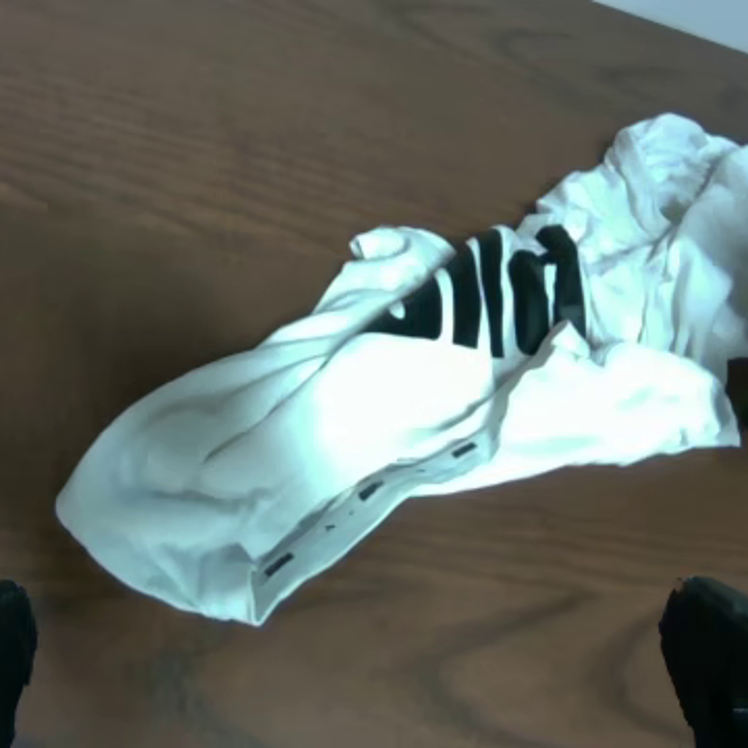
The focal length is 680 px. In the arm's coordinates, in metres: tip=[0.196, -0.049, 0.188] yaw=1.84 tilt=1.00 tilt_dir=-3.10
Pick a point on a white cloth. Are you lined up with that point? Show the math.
White cloth: pixel (248, 470)
Where the gripper would land if lowered straight down: (175, 694)
Error right in the picture ≈ 0.015 m
Error up in the picture ≈ 0.086 m
Picture right, in the arm's axes = (cos(yaw), sin(yaw)) = (cos(1.84), sin(1.84)) = (-0.266, 0.964)
Picture up, in the arm's axes = (-sin(yaw), cos(yaw)) = (-0.964, -0.266)
Move = error right * picture right + error up * picture up = 0.015 * (-0.266, 0.964) + 0.086 * (-0.964, -0.266) = (-0.087, -0.008) m
New position = tip + move = (0.196, -0.049) + (-0.087, -0.008) = (0.109, -0.057) m
Distance to move = sqrt((-0.087)^2 + (-0.008)^2) = 0.087 m
Lined up (within 0.02 m)? 0.087 >= 0.02, so no
